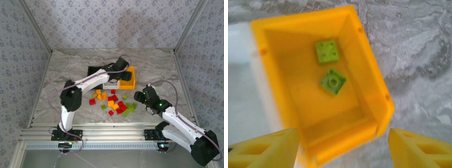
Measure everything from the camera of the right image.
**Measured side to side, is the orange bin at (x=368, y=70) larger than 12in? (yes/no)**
no

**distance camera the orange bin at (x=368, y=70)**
around 172mm

